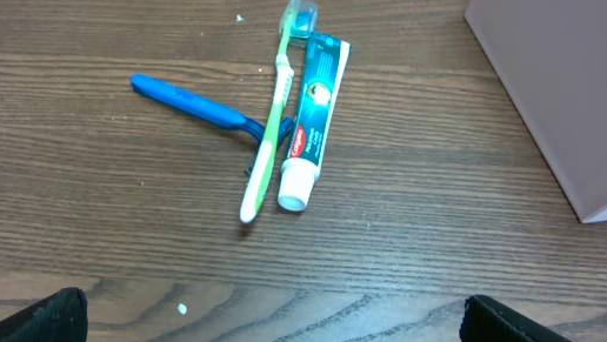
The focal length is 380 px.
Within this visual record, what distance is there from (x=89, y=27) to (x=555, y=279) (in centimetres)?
35.1

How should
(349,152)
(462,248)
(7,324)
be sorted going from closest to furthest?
1. (7,324)
2. (462,248)
3. (349,152)

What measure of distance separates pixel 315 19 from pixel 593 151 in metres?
0.195

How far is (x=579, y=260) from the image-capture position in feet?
0.684

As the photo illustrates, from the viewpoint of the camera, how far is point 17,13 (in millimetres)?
292

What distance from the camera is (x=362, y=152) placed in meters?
0.238

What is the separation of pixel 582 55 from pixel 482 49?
96 mm

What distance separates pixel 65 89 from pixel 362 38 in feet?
0.717

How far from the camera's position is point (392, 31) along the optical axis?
0.990ft

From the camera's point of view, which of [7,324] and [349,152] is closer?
[7,324]

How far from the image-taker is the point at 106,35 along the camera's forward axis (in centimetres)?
28.3

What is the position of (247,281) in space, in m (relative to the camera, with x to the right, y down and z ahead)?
(-0.028, 0.056, 0.190)

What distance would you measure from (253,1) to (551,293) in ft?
0.937

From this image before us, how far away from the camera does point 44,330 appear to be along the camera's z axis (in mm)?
74

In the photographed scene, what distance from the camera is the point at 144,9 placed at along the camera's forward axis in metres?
0.302

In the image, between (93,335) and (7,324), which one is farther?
(93,335)

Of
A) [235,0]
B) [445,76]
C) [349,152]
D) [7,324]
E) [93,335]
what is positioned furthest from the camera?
[235,0]

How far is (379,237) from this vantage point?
0.682ft

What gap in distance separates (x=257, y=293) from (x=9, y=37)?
0.903 ft

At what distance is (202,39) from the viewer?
0.286m

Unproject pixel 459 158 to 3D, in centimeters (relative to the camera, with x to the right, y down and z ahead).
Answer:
(9.5, -0.8, 23.9)

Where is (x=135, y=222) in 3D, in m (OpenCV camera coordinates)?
(-0.092, 0.028, 0.203)

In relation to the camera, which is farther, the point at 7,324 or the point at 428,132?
the point at 428,132
